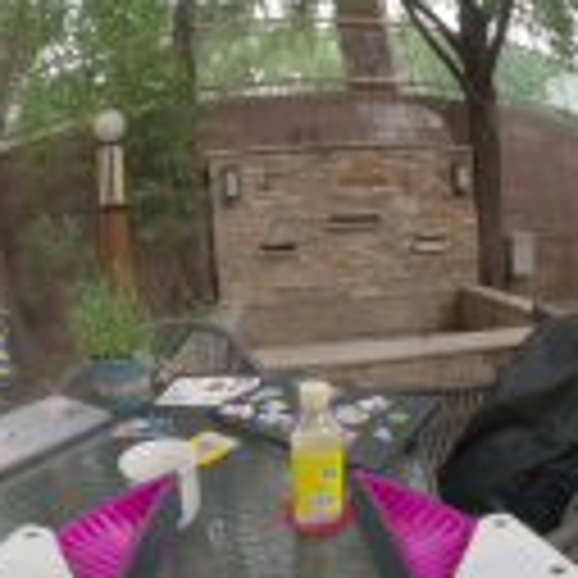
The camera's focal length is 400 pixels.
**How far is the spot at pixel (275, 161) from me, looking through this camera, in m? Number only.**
3.348

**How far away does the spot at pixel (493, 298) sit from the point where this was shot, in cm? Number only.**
300.5

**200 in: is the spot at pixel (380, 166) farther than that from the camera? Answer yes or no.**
no

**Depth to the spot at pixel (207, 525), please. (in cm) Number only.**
41.0

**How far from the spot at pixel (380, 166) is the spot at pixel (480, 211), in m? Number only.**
1.103

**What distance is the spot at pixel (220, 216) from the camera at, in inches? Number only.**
133.1

